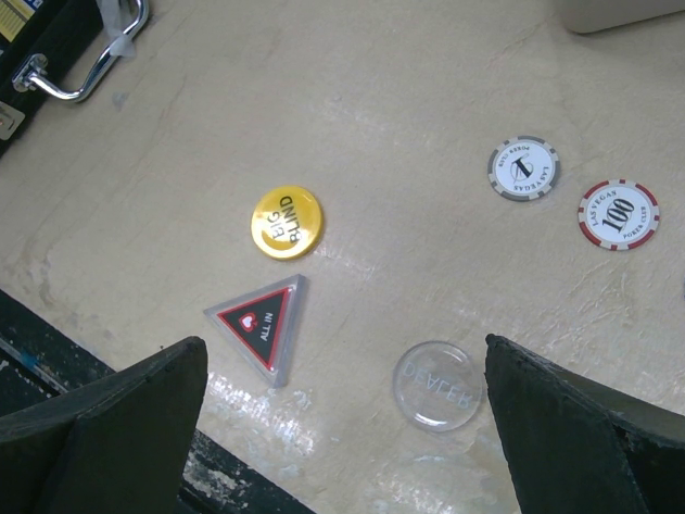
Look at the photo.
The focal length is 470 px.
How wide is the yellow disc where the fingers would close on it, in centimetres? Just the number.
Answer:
4.9
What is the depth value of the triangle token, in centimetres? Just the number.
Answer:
29.9
